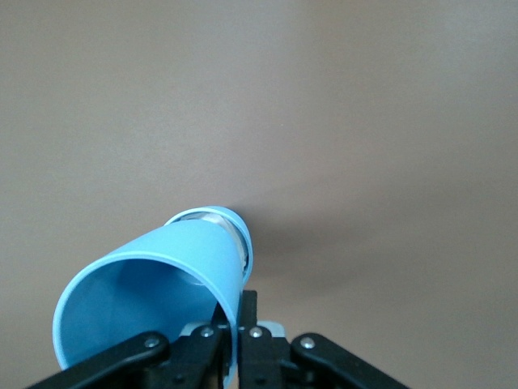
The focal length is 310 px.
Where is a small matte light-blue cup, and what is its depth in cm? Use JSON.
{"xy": [163, 283], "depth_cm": 20.4}
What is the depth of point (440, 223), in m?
0.35
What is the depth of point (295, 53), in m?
0.34
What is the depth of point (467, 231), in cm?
34.8
